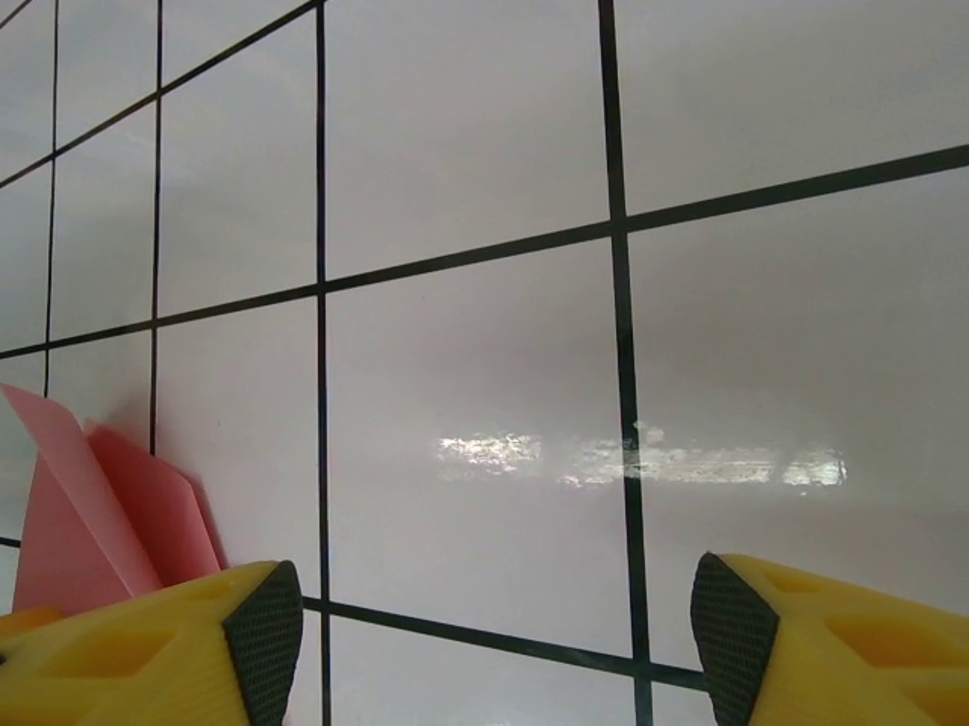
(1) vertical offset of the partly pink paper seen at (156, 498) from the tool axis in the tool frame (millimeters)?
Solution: Down 79 millimeters
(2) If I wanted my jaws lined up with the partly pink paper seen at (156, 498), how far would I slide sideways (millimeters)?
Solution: Left 133 millimeters
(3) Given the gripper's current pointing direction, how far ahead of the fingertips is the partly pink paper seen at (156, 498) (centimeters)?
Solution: 12.0 centimeters
